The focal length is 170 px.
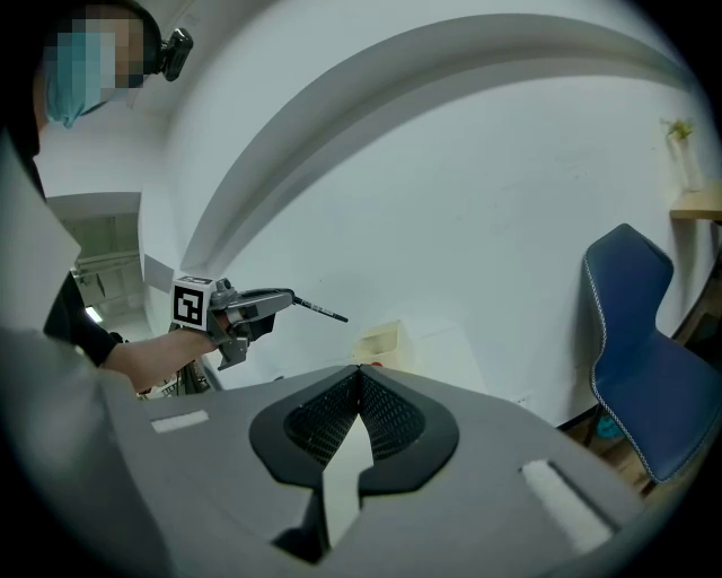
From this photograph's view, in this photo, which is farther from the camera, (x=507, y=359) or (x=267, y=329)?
(x=507, y=359)

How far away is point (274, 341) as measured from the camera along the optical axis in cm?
69.5

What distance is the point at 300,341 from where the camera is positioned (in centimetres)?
63.1

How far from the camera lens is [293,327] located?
628 millimetres

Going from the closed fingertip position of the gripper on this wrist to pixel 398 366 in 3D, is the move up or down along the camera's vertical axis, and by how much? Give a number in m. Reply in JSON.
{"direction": "down", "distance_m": 0.112}

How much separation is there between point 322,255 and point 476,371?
486 mm

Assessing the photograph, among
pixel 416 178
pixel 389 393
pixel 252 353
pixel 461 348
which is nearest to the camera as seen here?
pixel 389 393

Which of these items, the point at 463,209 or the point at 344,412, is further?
the point at 463,209

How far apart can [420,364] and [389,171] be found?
1.582 ft

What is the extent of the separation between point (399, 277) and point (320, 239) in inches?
10.27

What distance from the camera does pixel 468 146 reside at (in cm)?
31.0

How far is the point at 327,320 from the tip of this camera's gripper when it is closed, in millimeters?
471

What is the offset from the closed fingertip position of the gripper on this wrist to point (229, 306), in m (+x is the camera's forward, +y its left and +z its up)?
(0.109, 0.191, 0.019)

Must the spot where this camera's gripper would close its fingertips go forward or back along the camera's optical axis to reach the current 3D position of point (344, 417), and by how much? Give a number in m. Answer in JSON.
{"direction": "back", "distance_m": 0.021}

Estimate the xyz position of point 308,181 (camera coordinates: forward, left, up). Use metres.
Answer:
(0.473, 0.168, 0.321)

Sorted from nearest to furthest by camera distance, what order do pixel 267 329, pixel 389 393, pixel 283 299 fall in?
pixel 389 393, pixel 283 299, pixel 267 329

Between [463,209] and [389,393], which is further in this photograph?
[463,209]

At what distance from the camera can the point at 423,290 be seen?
0.432 meters

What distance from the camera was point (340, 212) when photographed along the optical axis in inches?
18.24

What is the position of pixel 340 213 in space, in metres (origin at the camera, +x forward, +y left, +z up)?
(0.464, 0.064, 0.200)

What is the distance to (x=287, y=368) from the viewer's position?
71.1cm

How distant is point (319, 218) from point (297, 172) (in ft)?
0.613

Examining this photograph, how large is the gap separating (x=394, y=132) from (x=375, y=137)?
0.175 ft

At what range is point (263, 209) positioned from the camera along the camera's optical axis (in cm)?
55.7

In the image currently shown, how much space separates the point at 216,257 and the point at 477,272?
113.3cm

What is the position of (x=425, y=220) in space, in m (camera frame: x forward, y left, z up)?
(0.393, -0.157, 0.157)

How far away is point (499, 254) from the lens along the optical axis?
0.347 m
